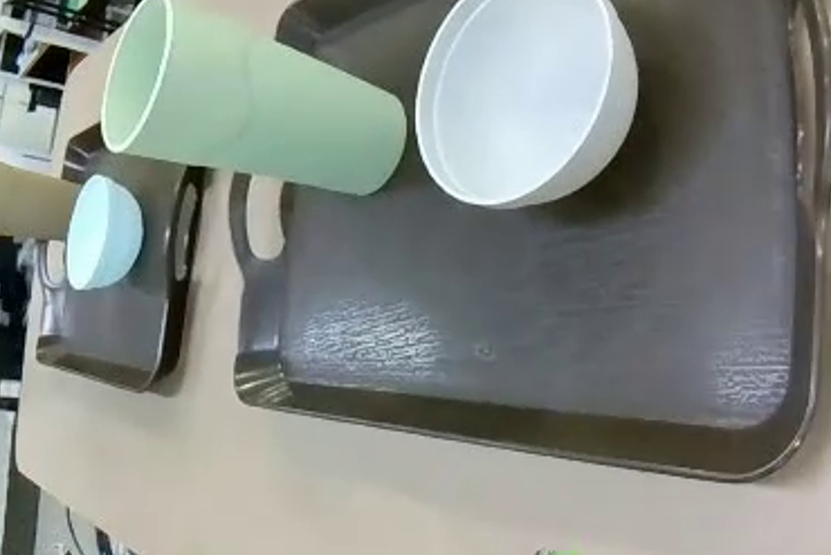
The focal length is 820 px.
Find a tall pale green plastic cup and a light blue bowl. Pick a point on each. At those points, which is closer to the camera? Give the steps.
Tall pale green plastic cup: pixel (203, 93), depth ≈ 38.3 cm
Light blue bowl: pixel (108, 228), depth ≈ 72.5 cm
Comparison: 38.3 < 72.5
Answer: tall pale green plastic cup
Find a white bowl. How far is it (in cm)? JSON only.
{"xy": [526, 93], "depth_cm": 37.4}
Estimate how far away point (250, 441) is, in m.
0.586
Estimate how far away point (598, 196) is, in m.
0.348
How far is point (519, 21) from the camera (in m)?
0.359
